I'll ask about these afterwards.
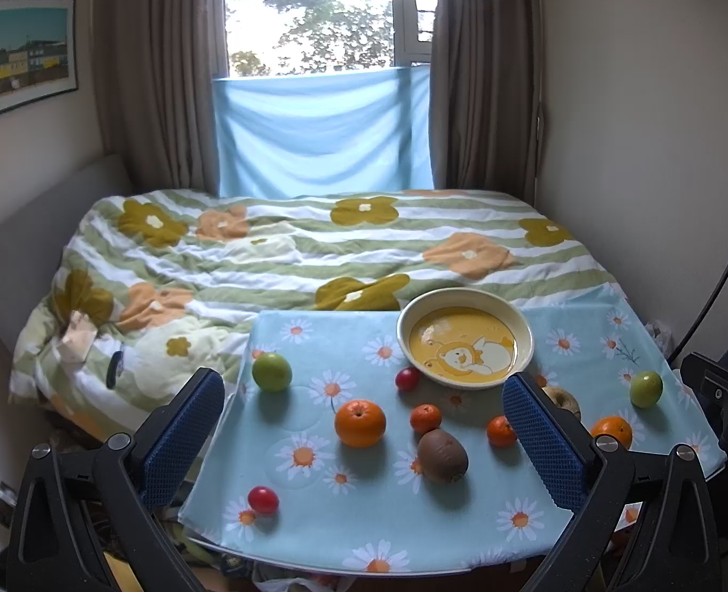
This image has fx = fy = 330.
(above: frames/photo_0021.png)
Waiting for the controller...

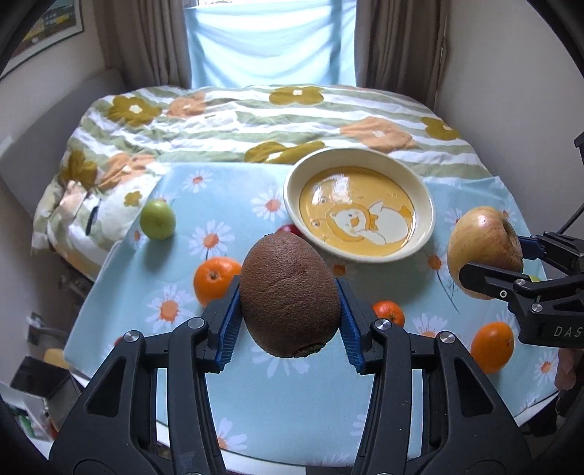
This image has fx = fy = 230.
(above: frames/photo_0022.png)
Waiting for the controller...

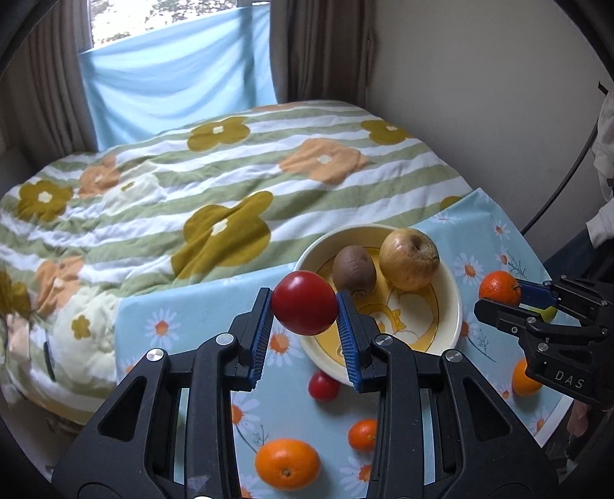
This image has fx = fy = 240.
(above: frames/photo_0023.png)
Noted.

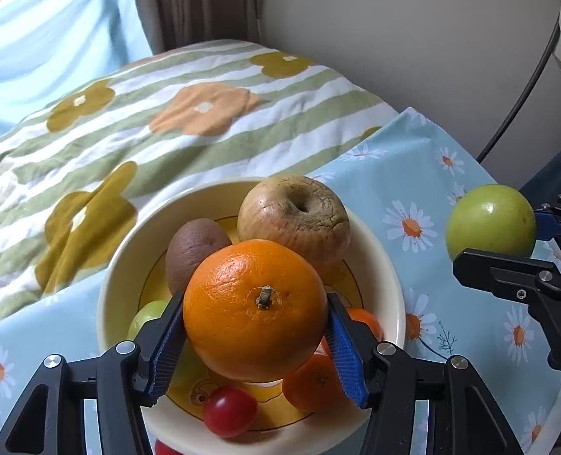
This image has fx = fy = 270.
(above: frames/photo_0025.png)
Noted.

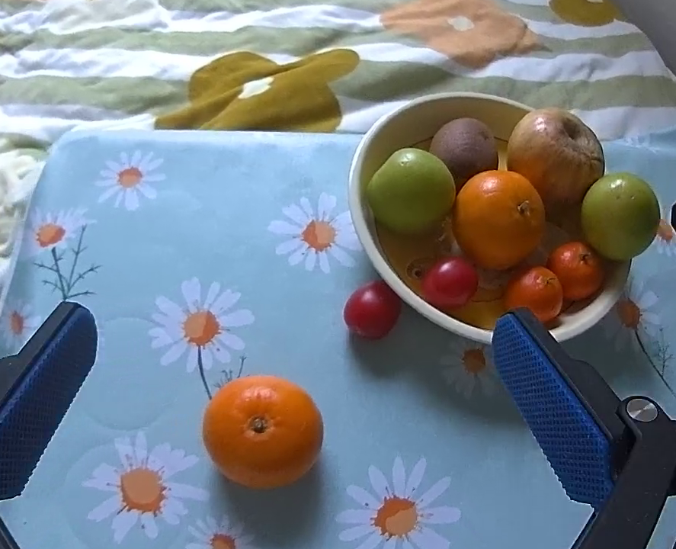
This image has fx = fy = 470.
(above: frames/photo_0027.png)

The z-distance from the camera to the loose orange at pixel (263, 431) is 0.20 m.
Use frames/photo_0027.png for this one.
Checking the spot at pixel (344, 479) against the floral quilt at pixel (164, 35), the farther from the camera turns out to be the floral quilt at pixel (164, 35).
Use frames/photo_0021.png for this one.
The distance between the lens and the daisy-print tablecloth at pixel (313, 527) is 0.28 m.
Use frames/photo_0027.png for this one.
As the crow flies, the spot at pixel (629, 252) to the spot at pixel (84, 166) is 0.39 m.
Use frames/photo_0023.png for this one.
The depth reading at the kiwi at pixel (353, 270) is 0.25 m.
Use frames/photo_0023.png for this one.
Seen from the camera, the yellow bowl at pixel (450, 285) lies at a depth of 0.24 m.
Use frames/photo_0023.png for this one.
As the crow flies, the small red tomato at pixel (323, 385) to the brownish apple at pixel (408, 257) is 0.15 m.
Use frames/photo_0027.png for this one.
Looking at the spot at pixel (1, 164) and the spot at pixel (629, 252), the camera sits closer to the spot at pixel (629, 252).
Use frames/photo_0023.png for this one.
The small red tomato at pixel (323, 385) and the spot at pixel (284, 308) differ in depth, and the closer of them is the spot at pixel (284, 308).
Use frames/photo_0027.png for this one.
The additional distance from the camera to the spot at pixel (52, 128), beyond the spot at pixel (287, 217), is 0.27 m.
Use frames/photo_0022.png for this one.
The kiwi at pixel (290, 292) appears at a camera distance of 0.09 m.
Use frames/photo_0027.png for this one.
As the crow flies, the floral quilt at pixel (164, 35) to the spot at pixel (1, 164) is 0.36 m.
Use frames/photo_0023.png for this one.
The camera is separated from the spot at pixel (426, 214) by 0.60 m.
